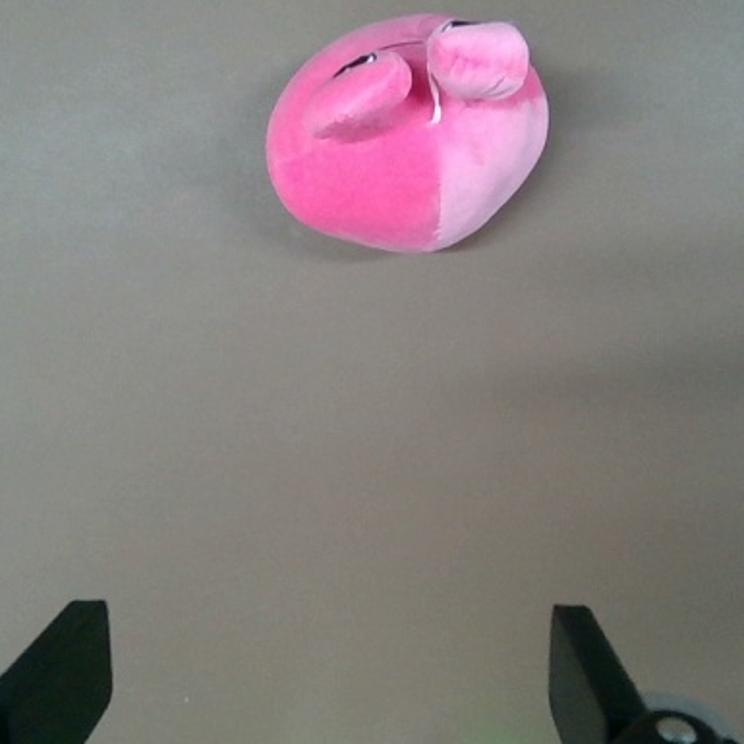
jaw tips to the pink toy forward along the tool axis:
27cm
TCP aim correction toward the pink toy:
right by 3cm, up by 17cm
